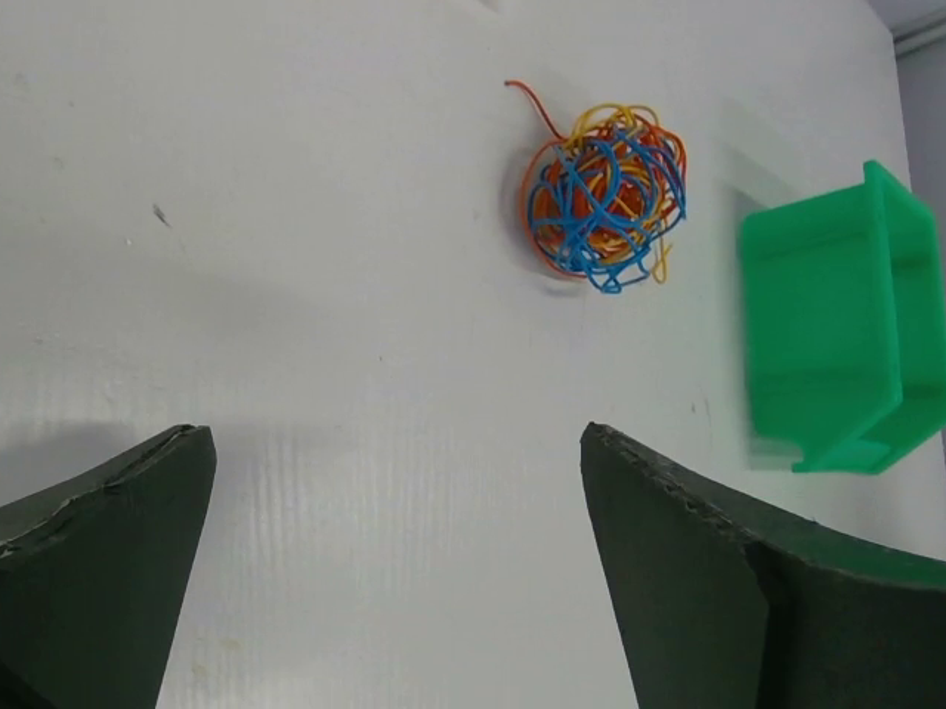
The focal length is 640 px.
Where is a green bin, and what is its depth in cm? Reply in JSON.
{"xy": [846, 321], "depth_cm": 37.1}
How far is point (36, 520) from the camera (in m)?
0.087
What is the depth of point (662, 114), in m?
0.394
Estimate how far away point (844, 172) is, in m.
0.588
